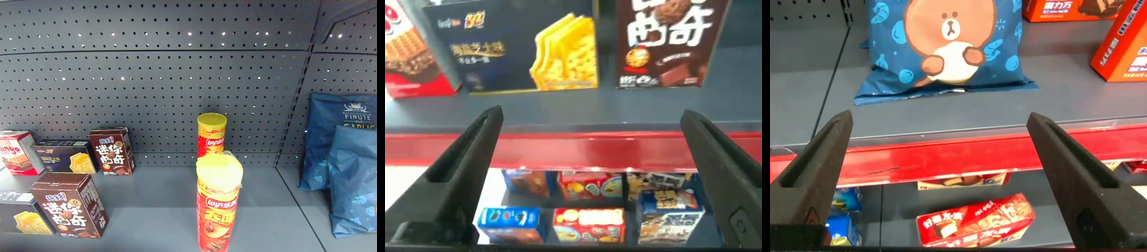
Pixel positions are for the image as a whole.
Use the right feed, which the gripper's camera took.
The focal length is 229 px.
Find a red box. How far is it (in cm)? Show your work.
Location: (978, 221)
Edges: (919, 238), (1033, 213)
Size in the image = sqrt((1033 - 919)^2 + (238 - 213)^2) = 117 px
True size ≈ 24.8 cm
Depth = focal length * true size / size in the image = 229 * 24.8 / 117 = 48.5 cm
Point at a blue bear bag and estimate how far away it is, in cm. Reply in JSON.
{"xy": [944, 45], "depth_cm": 25.1}
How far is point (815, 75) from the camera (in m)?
0.31
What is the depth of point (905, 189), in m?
0.62
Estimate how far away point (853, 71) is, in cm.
31.4
